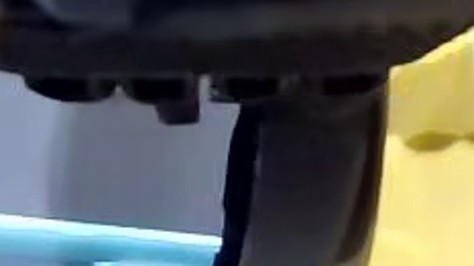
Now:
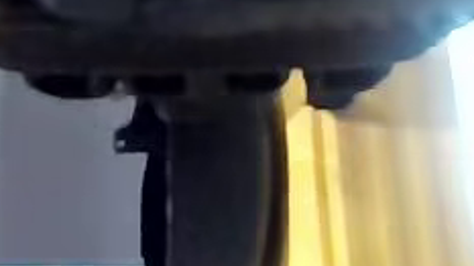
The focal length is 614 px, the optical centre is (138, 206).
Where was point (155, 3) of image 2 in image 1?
on the gripper
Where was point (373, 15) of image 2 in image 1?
on the gripper
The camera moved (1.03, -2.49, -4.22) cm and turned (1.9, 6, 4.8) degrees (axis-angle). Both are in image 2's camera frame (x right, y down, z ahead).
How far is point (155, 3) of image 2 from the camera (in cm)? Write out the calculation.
Same point in image 1: it moves with the camera, so can't triangulate
Estimated depth ≈ 5.4 cm
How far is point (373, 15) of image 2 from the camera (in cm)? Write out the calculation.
Same point in image 1: it moves with the camera, so can't triangulate
Estimated depth ≈ 5.7 cm
